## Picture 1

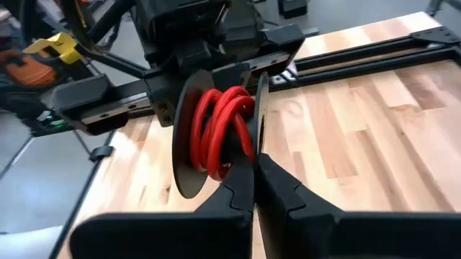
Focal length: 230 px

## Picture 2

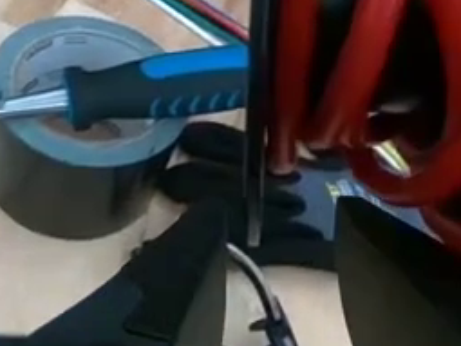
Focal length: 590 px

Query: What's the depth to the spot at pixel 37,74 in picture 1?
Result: around 2.589 metres
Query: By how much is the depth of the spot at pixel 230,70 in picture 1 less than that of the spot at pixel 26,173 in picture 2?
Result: 0.121 metres
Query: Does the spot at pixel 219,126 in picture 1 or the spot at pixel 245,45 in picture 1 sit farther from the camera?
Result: the spot at pixel 245,45 in picture 1
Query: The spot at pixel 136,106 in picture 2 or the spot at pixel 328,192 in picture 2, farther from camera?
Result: the spot at pixel 328,192 in picture 2
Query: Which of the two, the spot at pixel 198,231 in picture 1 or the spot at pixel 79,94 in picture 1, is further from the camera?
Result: the spot at pixel 79,94 in picture 1
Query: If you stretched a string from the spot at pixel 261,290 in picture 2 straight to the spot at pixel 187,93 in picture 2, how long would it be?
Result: around 0.113 metres
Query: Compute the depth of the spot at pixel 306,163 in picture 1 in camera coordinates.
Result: around 0.378 metres
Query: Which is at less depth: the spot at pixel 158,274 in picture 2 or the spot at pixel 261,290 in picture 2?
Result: the spot at pixel 158,274 in picture 2
